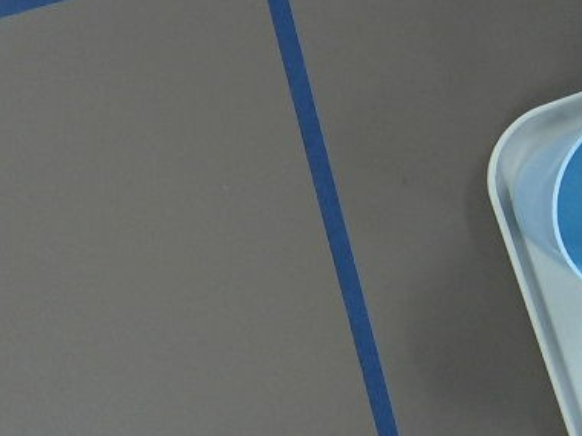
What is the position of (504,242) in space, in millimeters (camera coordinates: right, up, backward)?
(102, -12, -348)

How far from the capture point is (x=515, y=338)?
0.35 metres

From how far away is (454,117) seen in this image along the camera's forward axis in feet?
1.13

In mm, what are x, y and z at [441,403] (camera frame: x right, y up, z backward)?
(74, -91, -353)

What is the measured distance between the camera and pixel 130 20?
34.2 cm

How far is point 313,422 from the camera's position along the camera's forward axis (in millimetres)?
353

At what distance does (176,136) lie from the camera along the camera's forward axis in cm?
34.5

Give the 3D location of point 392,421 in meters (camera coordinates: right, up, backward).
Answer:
(0.050, -0.101, -0.353)

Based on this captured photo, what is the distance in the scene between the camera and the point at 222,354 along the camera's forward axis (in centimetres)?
35.1

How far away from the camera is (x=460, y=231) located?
0.35 metres

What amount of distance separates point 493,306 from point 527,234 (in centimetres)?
4.2

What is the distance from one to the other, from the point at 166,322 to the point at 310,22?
16.2cm

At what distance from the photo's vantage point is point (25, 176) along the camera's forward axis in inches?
13.61

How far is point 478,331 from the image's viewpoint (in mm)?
350

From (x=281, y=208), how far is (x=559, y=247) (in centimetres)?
13.1

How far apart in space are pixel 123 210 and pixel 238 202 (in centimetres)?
5.7

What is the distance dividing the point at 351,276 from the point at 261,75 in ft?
0.35
